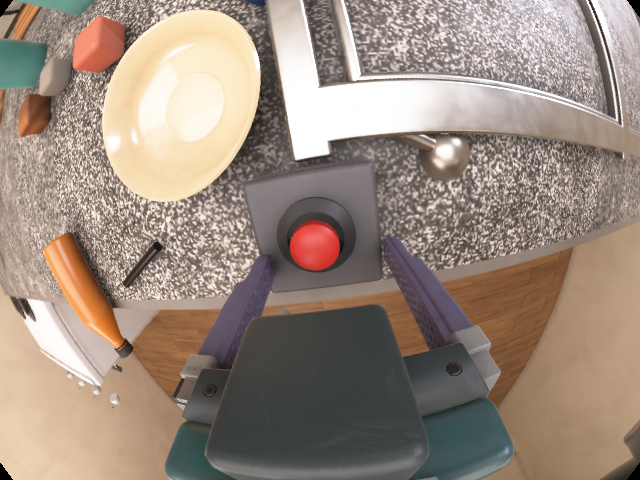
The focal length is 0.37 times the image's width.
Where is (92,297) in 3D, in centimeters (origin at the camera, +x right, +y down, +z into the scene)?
(-32.4, 8.2, 21.5)

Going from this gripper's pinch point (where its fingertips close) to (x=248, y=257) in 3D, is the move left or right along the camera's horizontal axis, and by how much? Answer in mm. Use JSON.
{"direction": "left", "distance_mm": 74}

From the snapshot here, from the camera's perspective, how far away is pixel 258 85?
0.117 meters

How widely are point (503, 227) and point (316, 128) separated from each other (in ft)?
0.694

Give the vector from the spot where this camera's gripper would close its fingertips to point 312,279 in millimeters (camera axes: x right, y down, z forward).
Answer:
(-11, 18, 6)

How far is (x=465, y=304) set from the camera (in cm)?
131.4

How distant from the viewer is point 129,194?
19.5 cm

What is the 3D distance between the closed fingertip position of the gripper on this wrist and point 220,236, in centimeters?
11.0

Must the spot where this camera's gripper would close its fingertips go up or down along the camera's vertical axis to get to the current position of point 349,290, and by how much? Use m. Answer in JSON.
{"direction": "down", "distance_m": 0.038}

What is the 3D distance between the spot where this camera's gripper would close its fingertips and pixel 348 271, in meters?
0.019

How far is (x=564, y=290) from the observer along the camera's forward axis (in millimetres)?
1232

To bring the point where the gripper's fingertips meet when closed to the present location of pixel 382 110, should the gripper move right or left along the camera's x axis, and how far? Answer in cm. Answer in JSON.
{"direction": "right", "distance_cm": 3.8}

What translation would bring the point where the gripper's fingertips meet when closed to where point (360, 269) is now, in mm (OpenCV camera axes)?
(24, 10, 2)

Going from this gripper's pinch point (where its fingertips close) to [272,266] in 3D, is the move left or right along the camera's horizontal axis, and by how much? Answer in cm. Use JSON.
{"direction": "left", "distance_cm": 4.0}

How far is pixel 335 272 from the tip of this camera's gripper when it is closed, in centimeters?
1.4

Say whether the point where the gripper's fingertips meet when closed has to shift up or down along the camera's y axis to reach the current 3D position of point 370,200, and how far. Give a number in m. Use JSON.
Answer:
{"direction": "up", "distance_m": 0.038}

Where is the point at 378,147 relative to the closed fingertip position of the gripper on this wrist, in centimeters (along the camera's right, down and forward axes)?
(4.2, -8.7, 0.8)

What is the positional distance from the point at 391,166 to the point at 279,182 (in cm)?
9.4

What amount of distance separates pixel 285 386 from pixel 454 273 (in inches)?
9.29

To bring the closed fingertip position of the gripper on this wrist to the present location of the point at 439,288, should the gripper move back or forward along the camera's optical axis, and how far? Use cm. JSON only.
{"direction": "back", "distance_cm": 7.1}
